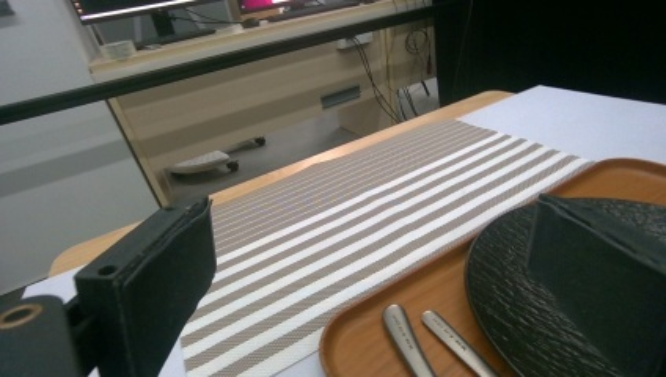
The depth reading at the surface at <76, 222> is 4.0 feet.
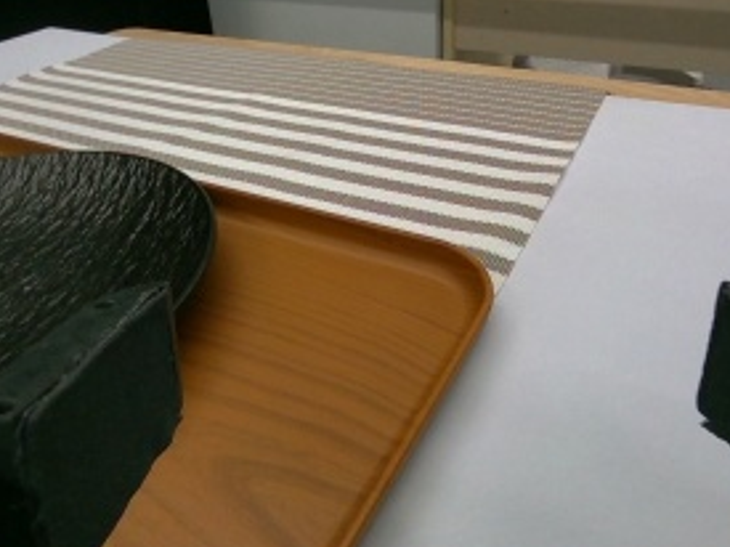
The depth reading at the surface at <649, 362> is 0.6 feet.
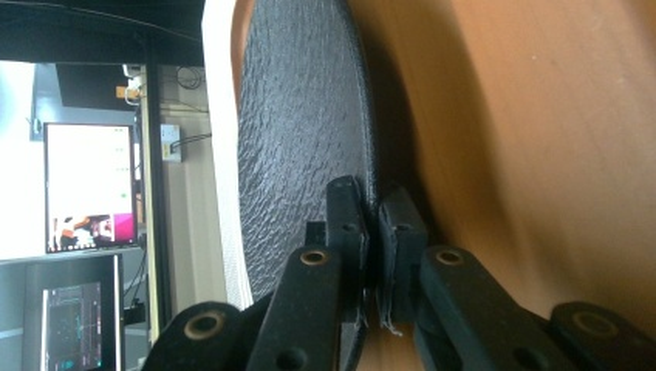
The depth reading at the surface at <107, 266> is 5.2 feet.
